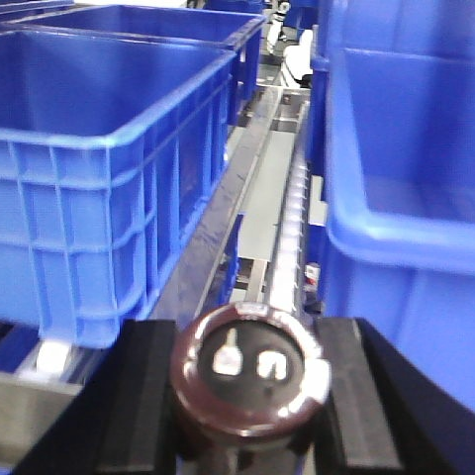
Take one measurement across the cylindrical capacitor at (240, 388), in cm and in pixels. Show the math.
True size ≈ 2.6 cm
Opposite edges: (173, 388), (328, 388)
Size in pixels = 328 − 173 = 155 px
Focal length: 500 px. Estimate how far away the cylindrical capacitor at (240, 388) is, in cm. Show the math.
Distance from the camera = focal length × true size / size in pixels = 500 × 2.6 / 155 = 8.4 cm
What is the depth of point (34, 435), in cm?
31.6
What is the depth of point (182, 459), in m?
0.090
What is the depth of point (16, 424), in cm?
31.6
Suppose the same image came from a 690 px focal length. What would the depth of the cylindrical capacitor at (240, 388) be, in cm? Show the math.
Distance from the camera = focal length × true size / size in pixels = 690 × 2.6 / 155 = 11.6 cm
